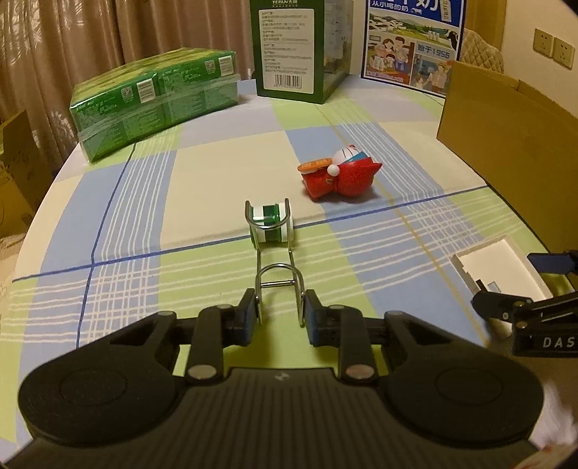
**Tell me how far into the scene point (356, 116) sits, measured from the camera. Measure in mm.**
385 millimetres

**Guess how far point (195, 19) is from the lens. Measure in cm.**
93.4 centimetres

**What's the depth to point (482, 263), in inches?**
7.5 inches

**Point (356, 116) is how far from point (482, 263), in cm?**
29.0 centimetres

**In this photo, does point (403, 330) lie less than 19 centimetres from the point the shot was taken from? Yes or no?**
Yes

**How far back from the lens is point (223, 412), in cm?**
4.7 centimetres

